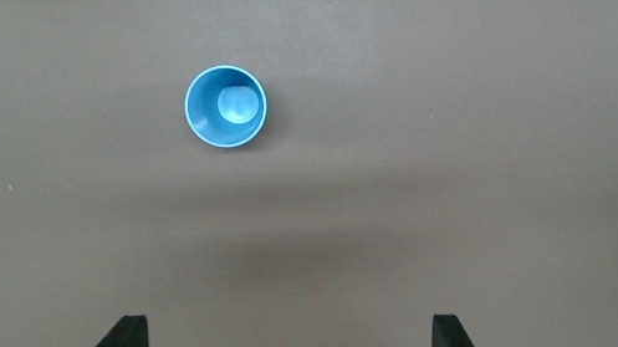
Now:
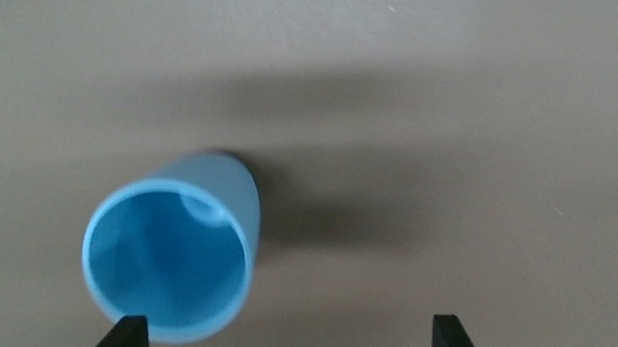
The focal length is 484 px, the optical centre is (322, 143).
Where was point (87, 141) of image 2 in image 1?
[164, 67]
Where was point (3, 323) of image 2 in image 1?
[100, 185]
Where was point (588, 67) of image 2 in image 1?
[441, 28]
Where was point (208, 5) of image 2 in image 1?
out of view
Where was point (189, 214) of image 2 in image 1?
[221, 111]
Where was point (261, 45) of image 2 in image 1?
[265, 14]
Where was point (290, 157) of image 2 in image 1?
[280, 77]
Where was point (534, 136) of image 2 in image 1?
[415, 66]
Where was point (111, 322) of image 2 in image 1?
[169, 184]
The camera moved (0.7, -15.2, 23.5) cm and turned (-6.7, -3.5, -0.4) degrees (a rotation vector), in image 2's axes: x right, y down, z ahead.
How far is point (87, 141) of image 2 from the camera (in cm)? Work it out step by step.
In image 1: (164, 67)
Lens distortion: small
With the camera's turn undone = (164, 67) rotated by (6.7, 3.5, 0.4) degrees = (193, 9)
Parallax in y = 9 − 141 = -132 px
Pixels from centre = 9 − 143 = -134 px
Depth = (focal length × move down − pixels from centre × move ahead) / parallax = (484 × (-15.2) − (-134) × 23.5) / (-132) = (-7356.8 − (-3149)) / (-132) = -4207.8 / (-132) = 31.9 cm
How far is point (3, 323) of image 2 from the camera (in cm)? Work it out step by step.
In image 1: (100, 185)
Lens distortion: small
With the camera's turn undone = (100, 185) rotated by (6.7, 3.5, 0.4) degrees = (135, 127)
Parallax in y = 127 − 323 = -196 px
Pixels from centre = 127 − 143 = -16 px
Depth = (focal length × move down − pixels from centre × move ahead) / parallax = (484 × (-15.2) − (-16) × 23.5) / (-196) = (-7356.8 − (-376)) / (-196) = -6980.8 / (-196) = 35.6 cm
